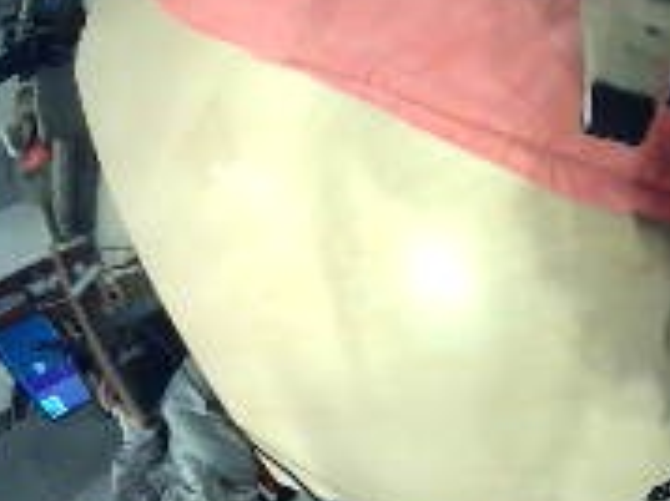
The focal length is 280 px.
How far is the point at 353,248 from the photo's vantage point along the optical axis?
0.143m

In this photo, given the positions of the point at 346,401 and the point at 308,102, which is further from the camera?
the point at 346,401

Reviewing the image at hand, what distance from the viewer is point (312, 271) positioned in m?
0.161

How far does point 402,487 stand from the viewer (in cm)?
16.6

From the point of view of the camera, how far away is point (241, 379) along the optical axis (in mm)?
253

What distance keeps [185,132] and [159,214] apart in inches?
3.85

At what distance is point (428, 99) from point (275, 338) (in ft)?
0.581

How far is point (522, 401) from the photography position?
107mm

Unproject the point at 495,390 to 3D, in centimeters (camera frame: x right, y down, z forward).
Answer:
(8.1, 6.4, 11.4)

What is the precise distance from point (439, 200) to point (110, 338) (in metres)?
1.119

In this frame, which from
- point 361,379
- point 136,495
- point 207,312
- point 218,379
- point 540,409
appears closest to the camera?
point 540,409

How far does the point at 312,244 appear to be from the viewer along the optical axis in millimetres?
157

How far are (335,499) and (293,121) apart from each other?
13.90 inches

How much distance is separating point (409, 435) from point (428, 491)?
6.4 cm

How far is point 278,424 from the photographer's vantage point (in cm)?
24.1

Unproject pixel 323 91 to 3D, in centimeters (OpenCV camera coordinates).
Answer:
(-0.5, -7.6, 12.9)

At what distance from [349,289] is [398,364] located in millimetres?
50

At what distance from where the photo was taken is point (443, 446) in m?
0.137

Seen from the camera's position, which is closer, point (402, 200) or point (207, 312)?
point (402, 200)

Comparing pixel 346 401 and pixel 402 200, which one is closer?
pixel 402 200

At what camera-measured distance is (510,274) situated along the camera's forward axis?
103 millimetres

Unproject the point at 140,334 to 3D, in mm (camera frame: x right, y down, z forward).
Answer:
(-1321, 501, 1582)

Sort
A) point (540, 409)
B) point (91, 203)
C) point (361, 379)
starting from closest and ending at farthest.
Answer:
1. point (540, 409)
2. point (361, 379)
3. point (91, 203)
